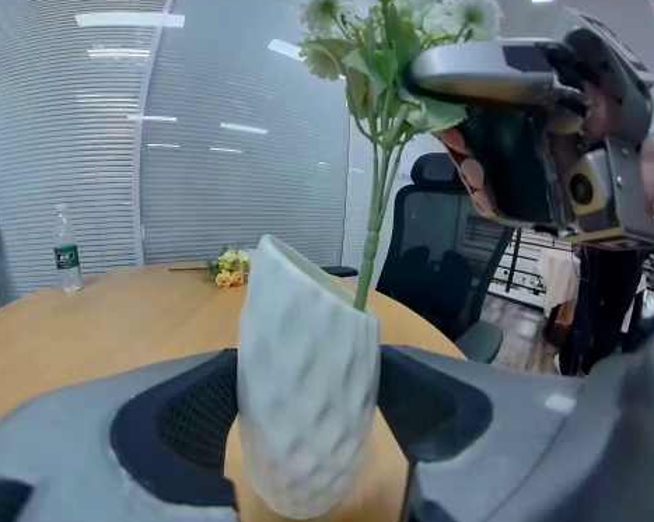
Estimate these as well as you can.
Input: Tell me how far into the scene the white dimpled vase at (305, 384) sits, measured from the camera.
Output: 2.6 in.
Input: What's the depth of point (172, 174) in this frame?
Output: 27.1 in.
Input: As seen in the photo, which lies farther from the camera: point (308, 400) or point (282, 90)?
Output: Point (282, 90).
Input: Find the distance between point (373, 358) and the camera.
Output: 3.0 in.
